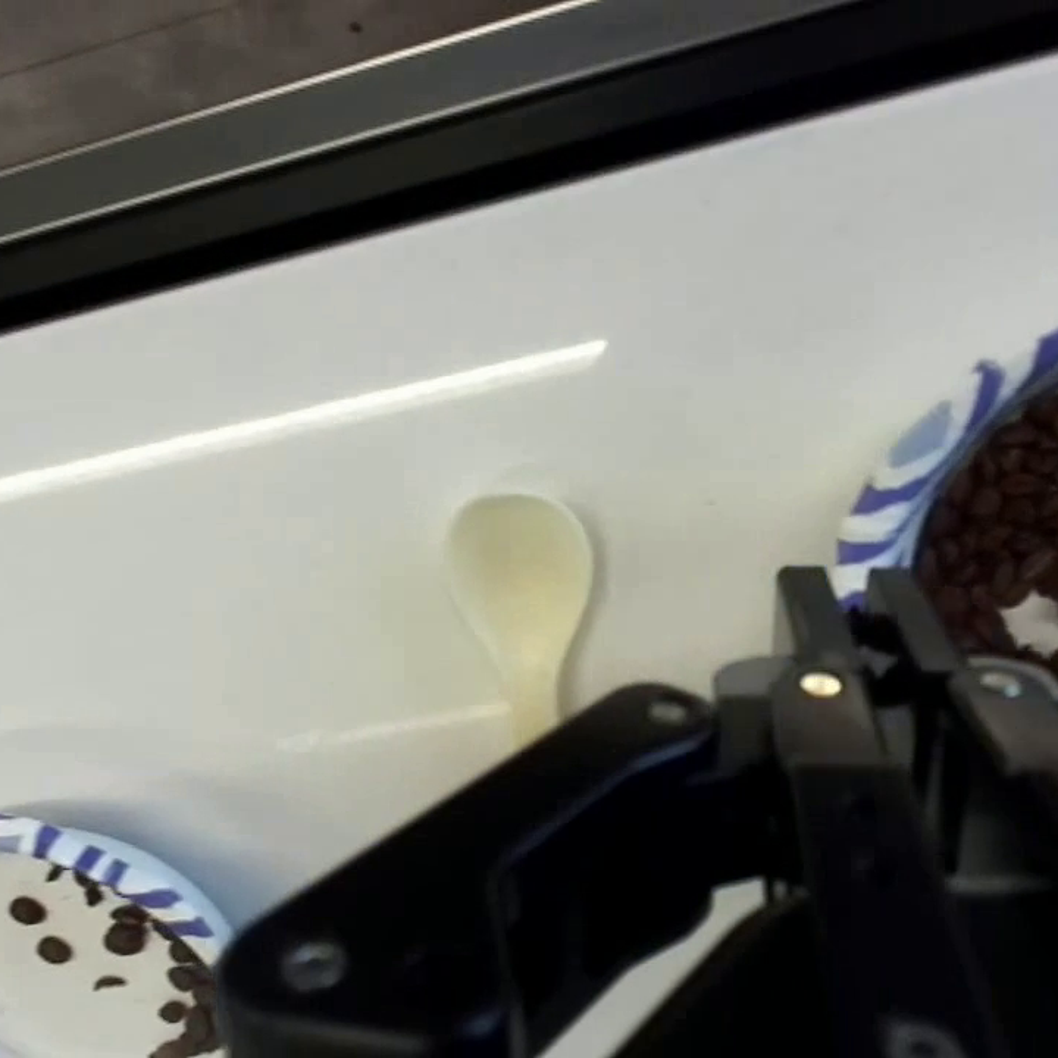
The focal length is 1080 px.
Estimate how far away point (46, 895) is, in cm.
32.5
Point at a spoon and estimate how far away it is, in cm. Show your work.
Pixel: (517, 548)
Edge pixels: (473, 633), (591, 582)
Size in the image = √((591 − 473)² + (633 − 582)²) = 129 px
Actual size ≈ 3.3 cm
Depth = focal length × actual size / size in the image = 1080 × 3.3 / 129 = 27.6 cm
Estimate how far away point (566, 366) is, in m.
0.257
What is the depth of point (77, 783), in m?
0.312
